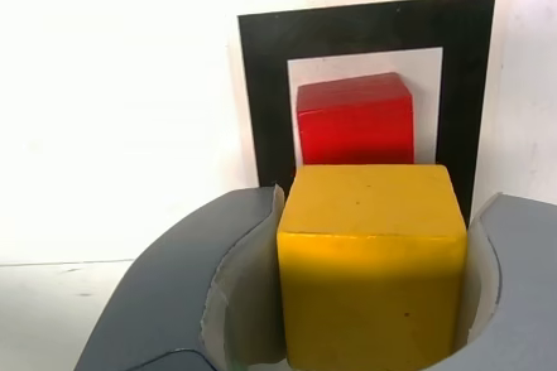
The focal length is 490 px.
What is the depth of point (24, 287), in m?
0.267
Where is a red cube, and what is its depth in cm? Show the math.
Position in the image: (354, 120)
Edge pixels: (298, 118), (412, 118)
Apparent size = 412 - 298 = 114 px
Real size ~ 3.9 cm
Depth = focal length * real size / apparent size = 490 * 3.9 / 114 = 16.8 cm
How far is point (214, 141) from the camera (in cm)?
21.9
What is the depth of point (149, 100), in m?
0.210
